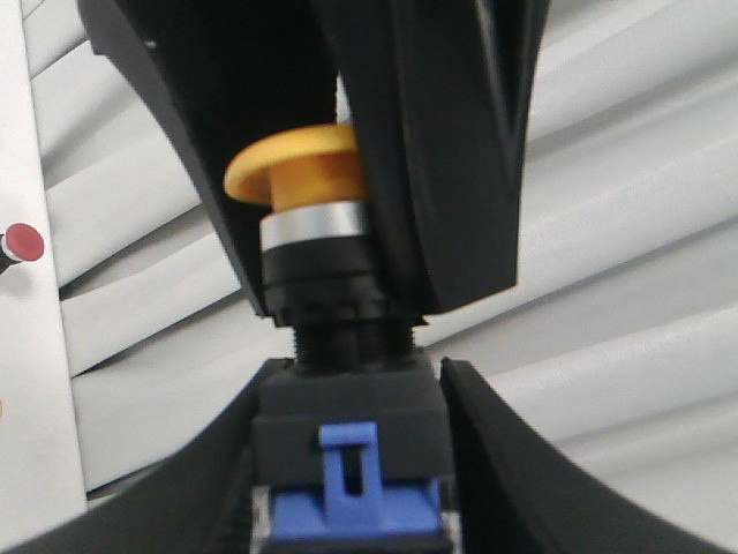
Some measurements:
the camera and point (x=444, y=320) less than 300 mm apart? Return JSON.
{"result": false}
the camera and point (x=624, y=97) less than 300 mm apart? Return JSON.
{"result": false}
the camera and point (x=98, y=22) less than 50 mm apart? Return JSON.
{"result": false}
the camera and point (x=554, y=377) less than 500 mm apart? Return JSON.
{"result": true}
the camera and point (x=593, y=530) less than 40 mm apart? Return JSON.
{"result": false}
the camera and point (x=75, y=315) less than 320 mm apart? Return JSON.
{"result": false}
